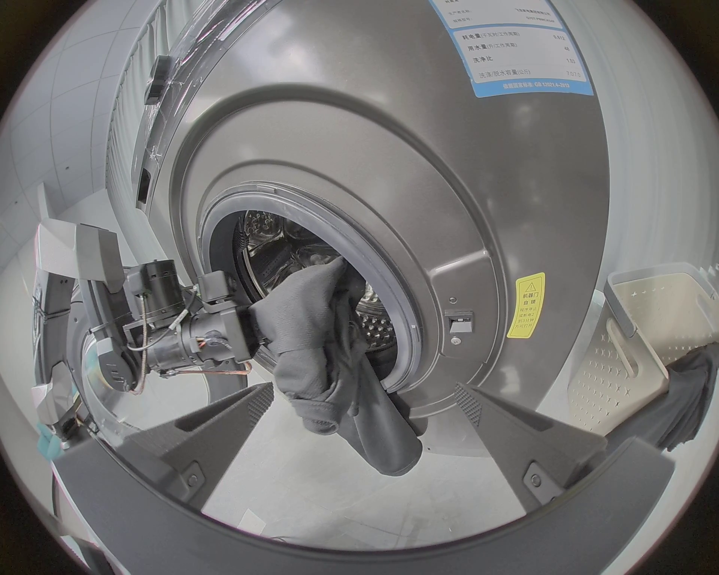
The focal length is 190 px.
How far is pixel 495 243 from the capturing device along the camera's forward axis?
3.67 inches

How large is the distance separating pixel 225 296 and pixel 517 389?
319mm

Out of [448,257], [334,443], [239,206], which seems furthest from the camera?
[334,443]

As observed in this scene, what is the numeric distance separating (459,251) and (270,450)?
31.14 inches

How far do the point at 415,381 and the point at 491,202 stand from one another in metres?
0.196

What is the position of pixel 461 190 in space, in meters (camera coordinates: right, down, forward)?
(0.052, -0.049, 0.086)

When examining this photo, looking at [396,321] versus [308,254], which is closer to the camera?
[396,321]

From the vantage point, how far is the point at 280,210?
13.8 cm

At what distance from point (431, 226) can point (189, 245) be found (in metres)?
0.338

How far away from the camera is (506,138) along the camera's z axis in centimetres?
6.2

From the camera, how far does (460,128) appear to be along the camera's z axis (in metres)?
0.068

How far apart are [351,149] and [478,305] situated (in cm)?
12.8

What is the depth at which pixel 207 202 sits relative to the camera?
6.74 inches

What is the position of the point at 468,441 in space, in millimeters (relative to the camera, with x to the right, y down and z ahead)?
(197, 282, 265)

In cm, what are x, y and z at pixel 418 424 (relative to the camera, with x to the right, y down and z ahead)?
(9.7, 22.8, 27.3)

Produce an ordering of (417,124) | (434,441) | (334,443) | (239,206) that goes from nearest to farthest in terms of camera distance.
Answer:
(417,124) → (239,206) → (434,441) → (334,443)

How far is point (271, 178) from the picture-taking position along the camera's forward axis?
0.128 m

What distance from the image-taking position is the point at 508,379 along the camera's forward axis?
0.145m

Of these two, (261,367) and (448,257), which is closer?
(448,257)

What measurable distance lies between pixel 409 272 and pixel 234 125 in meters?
0.175

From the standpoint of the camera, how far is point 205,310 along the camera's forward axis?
187 millimetres

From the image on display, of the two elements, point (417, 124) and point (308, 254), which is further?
point (308, 254)

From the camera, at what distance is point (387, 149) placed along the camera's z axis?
3.47 inches
